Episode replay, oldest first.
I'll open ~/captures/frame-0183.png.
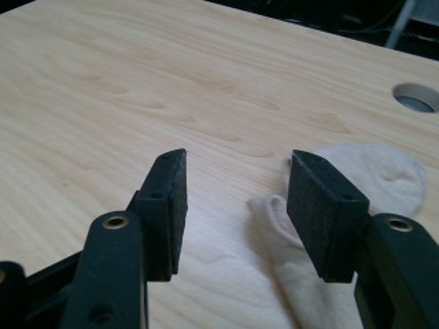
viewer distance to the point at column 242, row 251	19.3 centimeters
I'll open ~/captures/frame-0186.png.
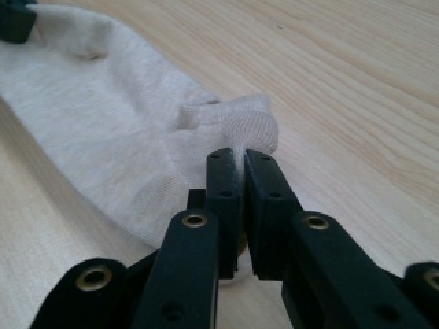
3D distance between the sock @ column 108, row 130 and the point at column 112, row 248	5.5 centimeters
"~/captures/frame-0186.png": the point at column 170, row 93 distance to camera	14.8 centimeters
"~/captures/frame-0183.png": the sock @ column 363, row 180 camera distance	22.9 centimeters
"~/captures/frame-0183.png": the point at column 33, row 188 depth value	22.5 centimeters
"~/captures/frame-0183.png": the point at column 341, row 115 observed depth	28.0 centimeters
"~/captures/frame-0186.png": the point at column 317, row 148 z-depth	16.8 centimeters
